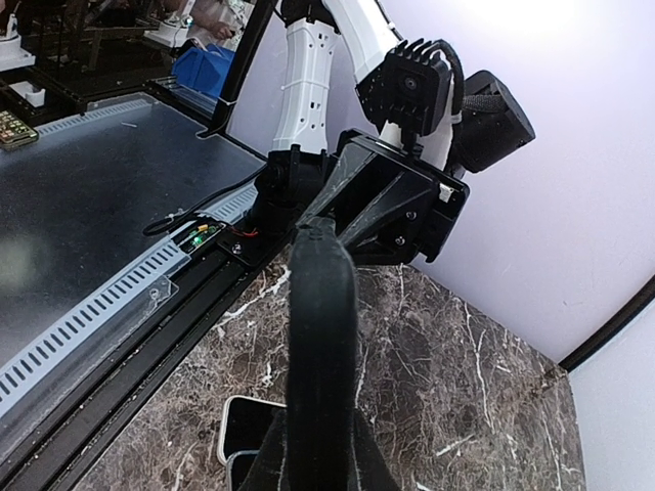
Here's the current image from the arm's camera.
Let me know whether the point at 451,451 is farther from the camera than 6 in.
Yep
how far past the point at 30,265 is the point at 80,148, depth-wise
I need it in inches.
7 in
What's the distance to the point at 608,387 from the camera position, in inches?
21 in
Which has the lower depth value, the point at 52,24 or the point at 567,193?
The point at 567,193
